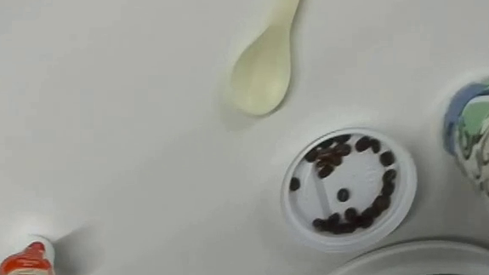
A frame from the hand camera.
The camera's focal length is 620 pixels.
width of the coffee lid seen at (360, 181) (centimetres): 9
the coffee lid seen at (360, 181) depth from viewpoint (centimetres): 42
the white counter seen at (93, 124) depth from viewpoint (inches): 15
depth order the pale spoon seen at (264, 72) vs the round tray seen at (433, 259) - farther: round tray
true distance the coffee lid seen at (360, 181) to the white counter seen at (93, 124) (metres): 0.18
